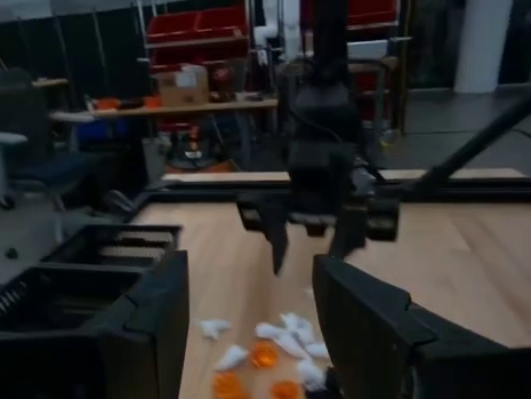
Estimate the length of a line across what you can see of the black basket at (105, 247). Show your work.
True span ≈ 15.6 cm
Edge pixels: (57, 248), (176, 248)
Apparent span = 176 - 57 = 119 px
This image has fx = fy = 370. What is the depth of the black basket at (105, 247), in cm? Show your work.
Distance from the camera = focal length × true span / apparent span = 370 × 15.6 / 119 = 48.5 cm
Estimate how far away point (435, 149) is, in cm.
325.9
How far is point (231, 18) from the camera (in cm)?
345.5
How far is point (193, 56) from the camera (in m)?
3.621
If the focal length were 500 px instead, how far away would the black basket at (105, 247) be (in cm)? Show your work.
Distance from the camera = focal length × true span / apparent span = 500 × 15.6 / 119 = 65.5 cm
